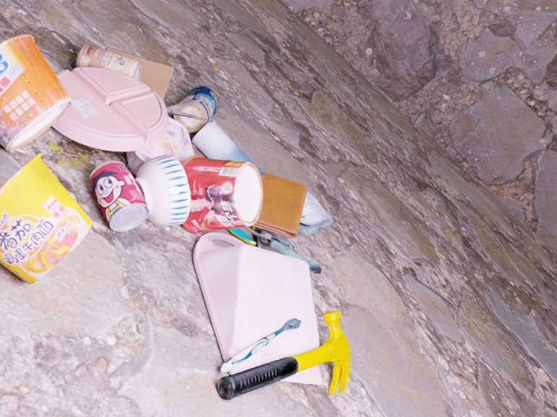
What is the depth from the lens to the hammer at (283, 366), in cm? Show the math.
Edge pixels: (219, 380), (349, 372)
Actual size across the view: about 19.9 cm
Size in the image = sqrt((349 - 219)^2 + (380 - 372)^2) = 130 px
Focal length: about 660 px
Depth = focal length * actual size / size in the image = 660 * 19.9 / 130 = 101.0 cm
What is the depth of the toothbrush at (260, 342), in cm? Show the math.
Edge pixels: (219, 371), (300, 320)
Actual size across the view: about 14.3 cm
Size in the image = sqrt((300 - 219)^2 + (371 - 320)^2) = 96 px
Depth = focal length * actual size / size in the image = 660 * 14.3 / 96 = 98.3 cm
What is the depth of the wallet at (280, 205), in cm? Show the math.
Edge pixels: (286, 178), (274, 233)
Actual size across the view: about 10.9 cm
Size in the image = sqrt((286 - 274)^2 + (233 - 178)^2) = 56 px
Depth = focal length * actual size / size in the image = 660 * 10.9 / 56 = 128.5 cm
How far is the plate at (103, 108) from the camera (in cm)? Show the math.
Edge pixels: (52, 125), (167, 125)
Actual size across the view: about 19.9 cm
Size in the image = 167 - 52 = 115 px
Depth = focal length * actual size / size in the image = 660 * 19.9 / 115 = 114.2 cm
